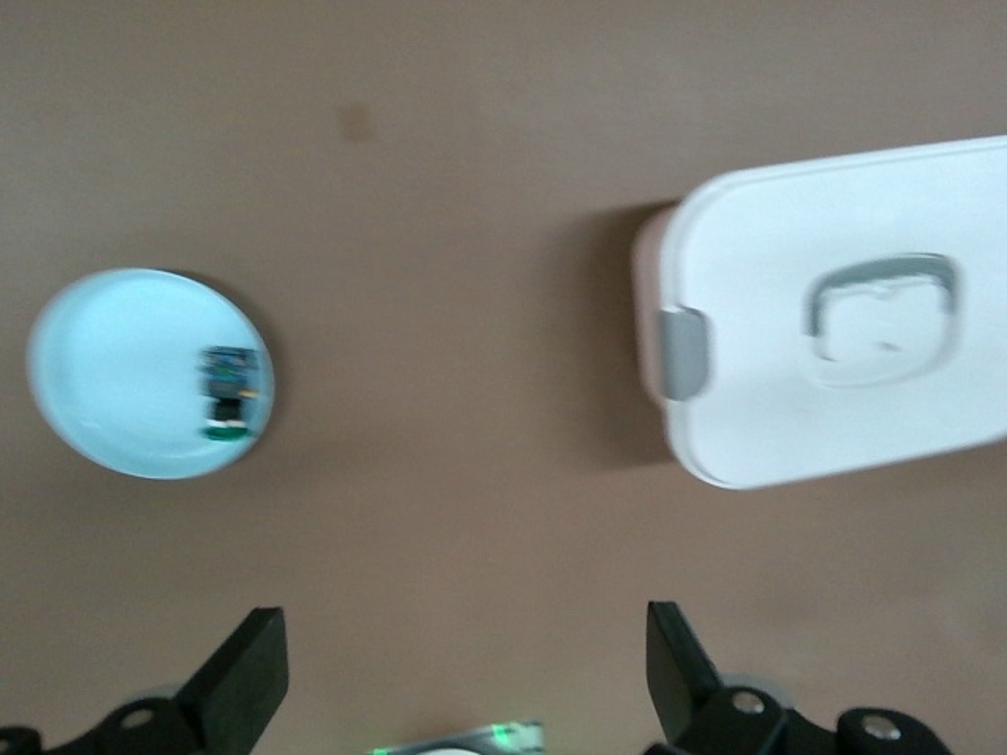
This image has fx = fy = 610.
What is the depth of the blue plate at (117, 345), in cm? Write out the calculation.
Real size ≈ 18.1 cm
Edges: (151, 271), (151, 477)
Size in the image = 477 − 271 = 206 px
Distance = focal length × real size ÷ size in the image = 610 × 18.1 ÷ 206 = 53.6 cm
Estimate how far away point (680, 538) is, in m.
0.650
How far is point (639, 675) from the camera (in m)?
0.690
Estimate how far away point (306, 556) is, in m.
0.595
